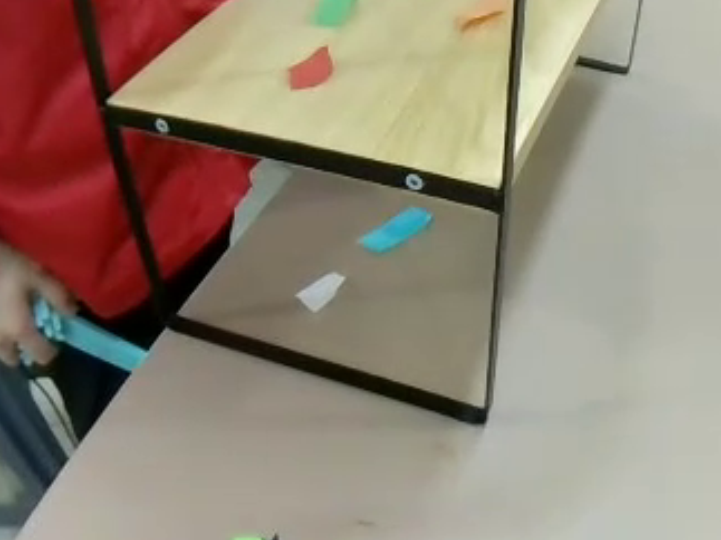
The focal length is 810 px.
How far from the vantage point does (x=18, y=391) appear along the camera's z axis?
1126 millimetres

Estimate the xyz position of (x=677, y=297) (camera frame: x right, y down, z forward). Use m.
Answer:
(0.198, 0.017, 0.481)

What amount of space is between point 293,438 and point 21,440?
0.87 metres

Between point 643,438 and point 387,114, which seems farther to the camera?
point 643,438

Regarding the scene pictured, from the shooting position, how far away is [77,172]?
585mm

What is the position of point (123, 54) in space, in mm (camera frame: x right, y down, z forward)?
(-176, -157, 564)

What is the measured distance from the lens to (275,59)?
0.40 metres

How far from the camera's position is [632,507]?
382 millimetres

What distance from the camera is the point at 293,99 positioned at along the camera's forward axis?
36.7 centimetres

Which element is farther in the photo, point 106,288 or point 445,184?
point 106,288

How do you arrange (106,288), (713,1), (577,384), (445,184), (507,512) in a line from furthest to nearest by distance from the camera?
(713,1)
(106,288)
(577,384)
(507,512)
(445,184)

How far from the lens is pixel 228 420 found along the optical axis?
17.29 inches

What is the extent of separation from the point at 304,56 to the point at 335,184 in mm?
195

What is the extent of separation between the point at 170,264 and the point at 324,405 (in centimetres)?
30.4

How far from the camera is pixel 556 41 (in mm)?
395

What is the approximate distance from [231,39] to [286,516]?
24.6 cm

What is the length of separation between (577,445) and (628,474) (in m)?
0.03

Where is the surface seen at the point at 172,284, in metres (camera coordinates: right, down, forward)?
(-0.172, 0.012, 0.727)

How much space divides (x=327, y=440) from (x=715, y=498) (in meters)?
0.21

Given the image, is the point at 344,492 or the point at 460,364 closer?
the point at 344,492

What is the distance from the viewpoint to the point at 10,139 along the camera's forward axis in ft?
1.75

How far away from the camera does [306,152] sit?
345 millimetres

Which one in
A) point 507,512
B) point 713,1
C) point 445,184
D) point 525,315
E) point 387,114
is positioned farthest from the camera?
point 713,1
